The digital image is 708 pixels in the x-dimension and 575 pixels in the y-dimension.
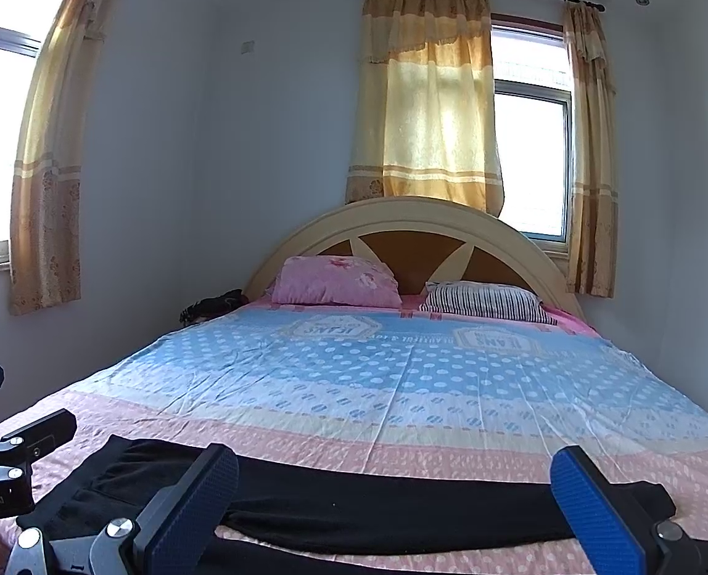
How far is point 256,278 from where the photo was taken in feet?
7.153

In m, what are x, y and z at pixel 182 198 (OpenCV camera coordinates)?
(-1.086, -0.583, 2.183)

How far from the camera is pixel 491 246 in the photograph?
1897mm

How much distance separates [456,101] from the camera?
6.281 ft

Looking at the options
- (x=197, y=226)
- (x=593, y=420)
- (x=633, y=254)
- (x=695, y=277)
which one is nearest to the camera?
(x=593, y=420)

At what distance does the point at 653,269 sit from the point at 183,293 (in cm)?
288.4

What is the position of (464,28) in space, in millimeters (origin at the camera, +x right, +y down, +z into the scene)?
(585, -1557, 1785)

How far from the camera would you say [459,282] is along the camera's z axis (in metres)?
1.857

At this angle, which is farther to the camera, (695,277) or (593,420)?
(695,277)

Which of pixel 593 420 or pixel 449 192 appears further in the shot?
pixel 449 192

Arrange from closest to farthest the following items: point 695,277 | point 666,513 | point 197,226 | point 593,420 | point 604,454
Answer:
point 666,513 < point 604,454 < point 593,420 < point 695,277 < point 197,226

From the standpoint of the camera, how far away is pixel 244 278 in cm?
223.6

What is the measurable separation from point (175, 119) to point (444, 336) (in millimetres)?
1992

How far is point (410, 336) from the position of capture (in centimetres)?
124.5

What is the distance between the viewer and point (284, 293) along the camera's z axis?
1706 millimetres

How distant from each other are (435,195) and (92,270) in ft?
5.884

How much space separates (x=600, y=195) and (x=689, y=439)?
160.1 cm

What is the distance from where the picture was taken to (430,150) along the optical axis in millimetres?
1952

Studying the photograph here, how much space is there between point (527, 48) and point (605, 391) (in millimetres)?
2121

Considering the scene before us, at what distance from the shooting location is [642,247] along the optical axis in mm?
1709

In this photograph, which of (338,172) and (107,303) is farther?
(338,172)

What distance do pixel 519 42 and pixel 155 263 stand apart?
254.7cm

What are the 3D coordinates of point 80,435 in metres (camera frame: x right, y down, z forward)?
(-0.506, 0.241, 0.515)
